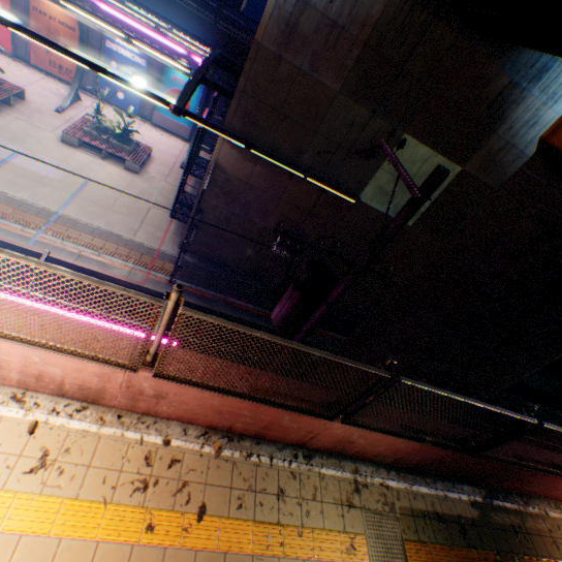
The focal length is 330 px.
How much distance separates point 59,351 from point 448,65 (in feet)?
45.2

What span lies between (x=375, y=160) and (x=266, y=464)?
12.2m

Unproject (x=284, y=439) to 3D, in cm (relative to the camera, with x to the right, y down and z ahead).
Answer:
(5, 238, 482)

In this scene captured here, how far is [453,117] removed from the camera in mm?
12489

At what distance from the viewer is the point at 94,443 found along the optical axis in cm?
382

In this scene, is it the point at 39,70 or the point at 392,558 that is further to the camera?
the point at 39,70

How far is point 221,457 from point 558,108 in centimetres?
1594

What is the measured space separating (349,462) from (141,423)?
3295mm

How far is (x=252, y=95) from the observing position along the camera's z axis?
39.2 ft

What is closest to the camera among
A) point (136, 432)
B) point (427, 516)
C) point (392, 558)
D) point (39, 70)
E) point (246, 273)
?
point (136, 432)

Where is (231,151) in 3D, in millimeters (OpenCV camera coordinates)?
(-1930, -5017, 13172)

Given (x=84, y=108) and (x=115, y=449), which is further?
(x=84, y=108)

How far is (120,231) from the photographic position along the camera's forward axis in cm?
1508

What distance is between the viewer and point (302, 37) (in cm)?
1092

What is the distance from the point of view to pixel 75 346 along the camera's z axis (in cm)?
328

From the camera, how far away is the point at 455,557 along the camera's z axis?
4947 mm

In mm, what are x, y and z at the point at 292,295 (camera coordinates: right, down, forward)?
(241, 334, 6850)

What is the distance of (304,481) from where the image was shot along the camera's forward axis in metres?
4.68

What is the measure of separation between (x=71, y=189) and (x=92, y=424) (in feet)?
49.2

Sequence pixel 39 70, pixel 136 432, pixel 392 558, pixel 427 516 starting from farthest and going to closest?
1. pixel 39 70
2. pixel 427 516
3. pixel 392 558
4. pixel 136 432

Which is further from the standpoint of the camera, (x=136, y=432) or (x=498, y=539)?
(x=498, y=539)

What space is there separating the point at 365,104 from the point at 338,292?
9.34 m

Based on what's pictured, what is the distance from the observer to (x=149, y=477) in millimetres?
3836
